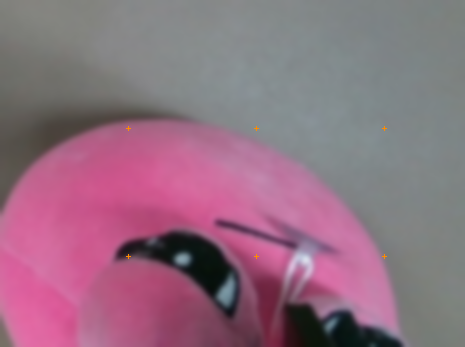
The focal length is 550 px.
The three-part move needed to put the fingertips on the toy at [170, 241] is fourteen millimetres to the right, twenty-one millimetres up and six millimetres forward.
